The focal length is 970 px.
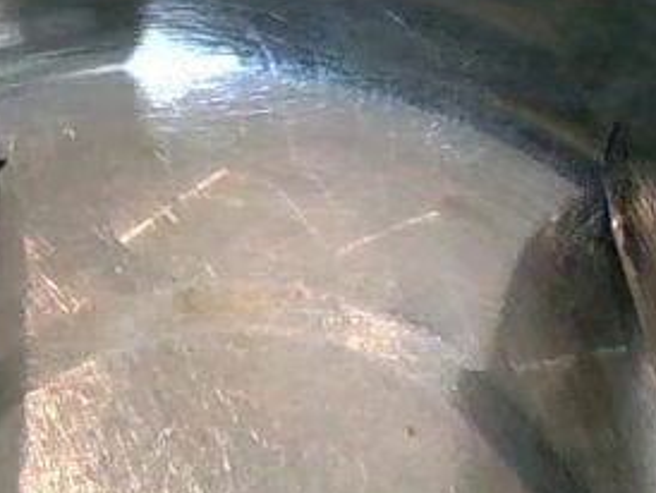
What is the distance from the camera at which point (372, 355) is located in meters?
0.100

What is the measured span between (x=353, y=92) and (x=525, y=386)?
0.122 ft

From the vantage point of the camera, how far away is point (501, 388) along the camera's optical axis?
100 mm

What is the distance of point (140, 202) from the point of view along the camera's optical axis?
10.4 centimetres

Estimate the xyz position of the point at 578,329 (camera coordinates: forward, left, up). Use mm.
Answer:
(105, -26, -8)

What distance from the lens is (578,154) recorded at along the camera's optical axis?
11.1 centimetres

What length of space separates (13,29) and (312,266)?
4.2 cm

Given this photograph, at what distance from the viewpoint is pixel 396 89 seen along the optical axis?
11.1 centimetres

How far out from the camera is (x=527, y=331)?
10.4cm

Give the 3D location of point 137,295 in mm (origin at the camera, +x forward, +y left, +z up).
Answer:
(99, 19, -5)

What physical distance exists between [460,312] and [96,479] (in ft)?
0.131

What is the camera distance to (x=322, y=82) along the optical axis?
112 mm

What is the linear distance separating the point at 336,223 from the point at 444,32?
0.079ft

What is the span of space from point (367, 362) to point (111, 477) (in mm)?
27

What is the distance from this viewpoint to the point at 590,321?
10.5 centimetres

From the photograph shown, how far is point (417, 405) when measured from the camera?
9.8 cm

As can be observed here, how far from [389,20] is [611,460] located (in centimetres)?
5.0

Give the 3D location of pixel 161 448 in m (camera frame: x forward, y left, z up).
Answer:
(0.092, 0.016, -0.018)
